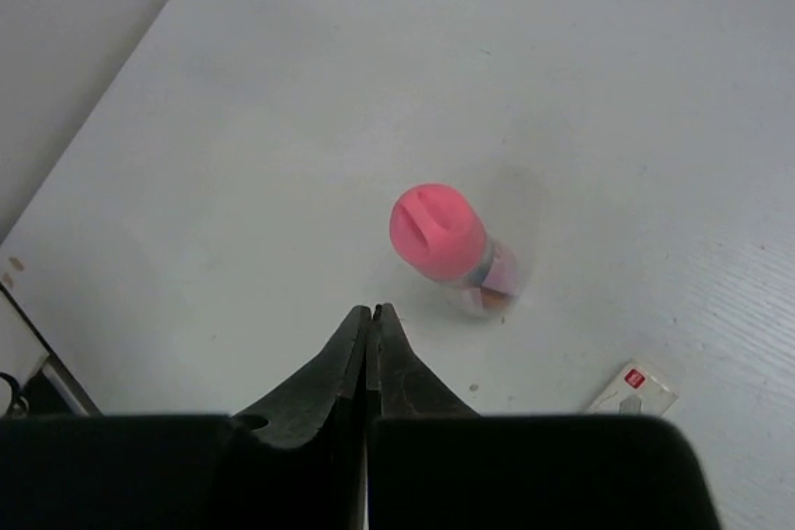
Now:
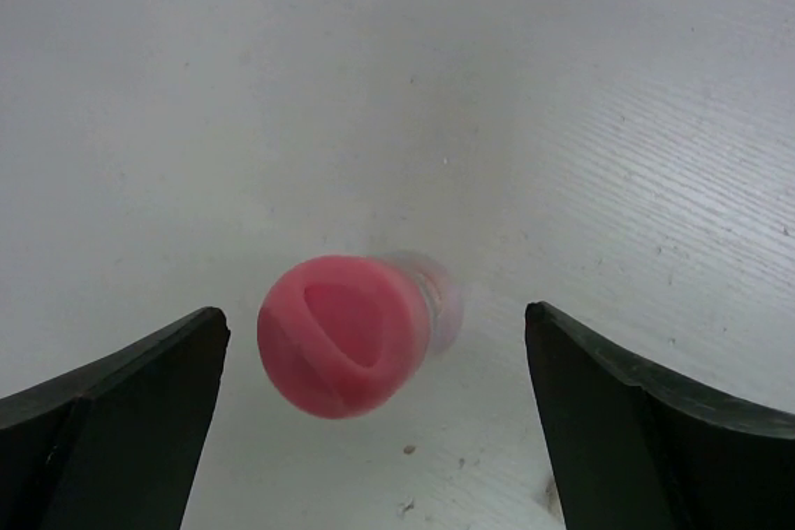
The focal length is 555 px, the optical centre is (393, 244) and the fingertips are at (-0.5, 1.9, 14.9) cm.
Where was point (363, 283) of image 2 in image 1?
[449, 193]
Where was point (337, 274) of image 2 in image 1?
[437, 188]
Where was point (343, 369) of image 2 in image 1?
[435, 230]
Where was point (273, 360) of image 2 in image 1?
[398, 233]
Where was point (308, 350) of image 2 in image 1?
[417, 219]
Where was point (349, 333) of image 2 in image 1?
[440, 213]
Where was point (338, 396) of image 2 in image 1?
[431, 246]
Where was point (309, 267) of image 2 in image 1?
[423, 186]
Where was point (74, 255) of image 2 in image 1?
[273, 240]
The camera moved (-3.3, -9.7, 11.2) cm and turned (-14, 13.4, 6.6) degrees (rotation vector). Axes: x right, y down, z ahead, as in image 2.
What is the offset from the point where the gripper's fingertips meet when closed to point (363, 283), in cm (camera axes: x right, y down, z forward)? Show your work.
Match in image 1: (449, 193)
Lens distortion: small
With the camera's turn undone = (449, 193) rotated by (14, -13.4, -6.6) degrees = (303, 50)
Shift in y = 50 - 283 = -233 px
Pixels from centre = 50 - 244 = -194 px
Depth = (focal length × move down - pixels from centre × move ahead) / shift = (555 × (-9.7) - (-194) × 11.2) / (-233) = (-5383.5 - (-2172.8)) / (-233) = -3210.7 / (-233) = 13.8 cm
Right of the camera = (x - centre x) × depth / focal length = (363 - 393) × 13.8 / 555 = -0.7 cm
Down from the camera = (y - centre y) × depth / focal length = (283 - 244) × 13.8 / 555 = 1.0 cm
Offset = (right, down, depth) - fingertips = (-0.7, 1.0, 13.8) - (-0.5, 1.9, 14.9) = (-0.2, -0.9, -1.1) cm
Between the fingers? maybe
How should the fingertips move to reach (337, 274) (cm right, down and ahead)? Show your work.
Match in image 1: (437, 188)
Lens distortion: small
With the camera's turn undone = (437, 188) rotated by (14, -13.4, -6.6) degrees = (289, 46)
Shift in y = 46 - 274 = -228 px
Pixels from centre = 46 - 244 = -198 px
Depth = (focal length × move down - pixels from centre × move ahead) / shift = (555 × (-9.7) - (-198) × 11.2) / (-228) = (-5383.5 - (-2217.6)) / (-228) = -3165.9 / (-228) = 13.9 cm
Right of the camera = (x - centre x) × depth / focal length = (337 - 393) × 13.9 / 555 = -1.4 cm
Down from the camera = (y - centre y) × depth / focal length = (274 - 244) × 13.9 / 555 = 0.8 cm
Offset = (right, down, depth) - fingertips = (-1.4, 0.8, 13.9) - (-0.5, 1.9, 14.9) = (-0.9, -1.1, -1.0) cm
Between the fingers? maybe
